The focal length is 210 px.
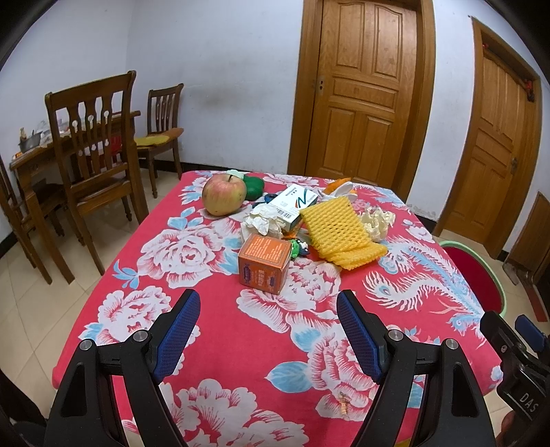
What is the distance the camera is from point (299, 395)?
140mm

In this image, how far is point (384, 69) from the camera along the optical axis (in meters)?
1.087

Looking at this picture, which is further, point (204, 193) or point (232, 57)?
point (232, 57)

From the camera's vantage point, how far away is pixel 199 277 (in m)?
0.244

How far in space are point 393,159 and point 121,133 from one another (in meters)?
1.856

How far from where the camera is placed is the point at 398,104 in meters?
1.193

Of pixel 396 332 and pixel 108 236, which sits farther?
pixel 108 236

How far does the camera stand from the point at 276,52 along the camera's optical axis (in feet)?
3.690

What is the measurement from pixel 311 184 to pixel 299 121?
1.177 meters

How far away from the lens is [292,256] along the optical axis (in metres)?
0.275

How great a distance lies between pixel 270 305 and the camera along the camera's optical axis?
219 mm

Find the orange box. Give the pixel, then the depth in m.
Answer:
(264, 263), 0.210 m

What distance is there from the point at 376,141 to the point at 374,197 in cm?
132.8

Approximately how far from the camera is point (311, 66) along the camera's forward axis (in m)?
1.201

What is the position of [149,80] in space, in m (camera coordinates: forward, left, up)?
(1.484, 1.243, 1.592)

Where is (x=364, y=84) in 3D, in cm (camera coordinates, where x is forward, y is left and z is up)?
(124.3, -74.1, 118.7)

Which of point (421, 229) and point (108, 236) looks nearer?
point (421, 229)

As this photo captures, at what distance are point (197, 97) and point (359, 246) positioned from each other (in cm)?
190.0
